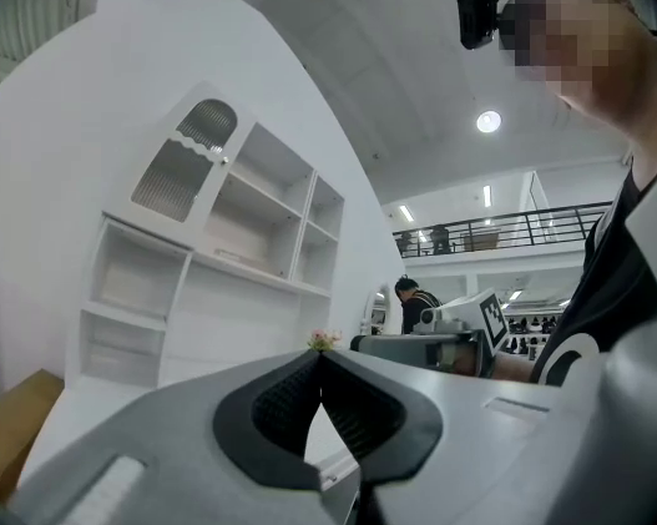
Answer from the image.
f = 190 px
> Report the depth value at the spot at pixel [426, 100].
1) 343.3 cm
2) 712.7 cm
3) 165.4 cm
1) 343.3 cm
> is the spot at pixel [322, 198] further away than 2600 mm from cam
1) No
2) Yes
1) No
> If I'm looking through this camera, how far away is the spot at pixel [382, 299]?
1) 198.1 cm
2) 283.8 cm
1) 198.1 cm
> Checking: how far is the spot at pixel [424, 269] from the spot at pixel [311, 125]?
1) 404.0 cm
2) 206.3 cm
1) 404.0 cm
